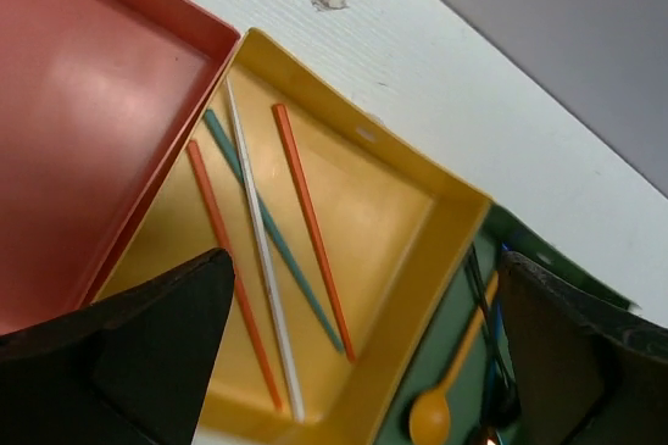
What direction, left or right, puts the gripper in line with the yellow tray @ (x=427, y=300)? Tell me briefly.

Going by the photo, right.

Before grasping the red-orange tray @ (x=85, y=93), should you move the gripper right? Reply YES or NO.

NO.

